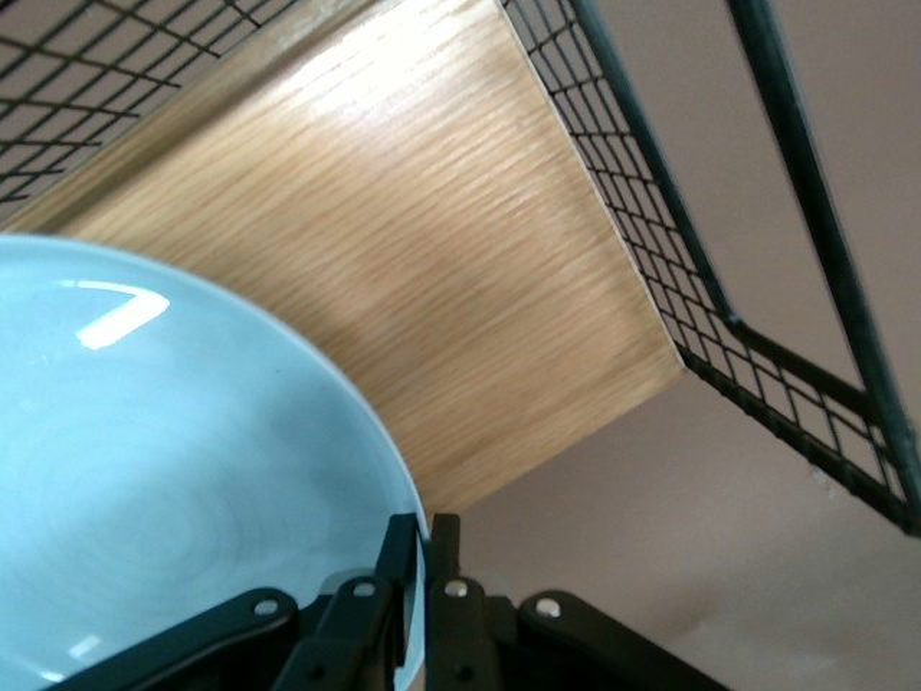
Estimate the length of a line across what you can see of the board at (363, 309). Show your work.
Actual size ≈ 14.4 cm
Opposite edges: (240, 103), (476, 499)
Apparent size = sqrt((476 - 240)^2 + (499 - 103)^2) = 461 px
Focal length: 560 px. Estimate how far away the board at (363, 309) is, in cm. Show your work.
Distance from the camera = focal length * actual size / apparent size = 560 * 14.4 / 461 = 17.5 cm
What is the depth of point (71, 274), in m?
0.135
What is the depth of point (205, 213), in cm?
15.5
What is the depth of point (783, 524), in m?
0.425
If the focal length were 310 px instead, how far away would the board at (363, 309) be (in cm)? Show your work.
Distance from the camera = focal length * actual size / apparent size = 310 * 14.4 / 461 = 9.7 cm
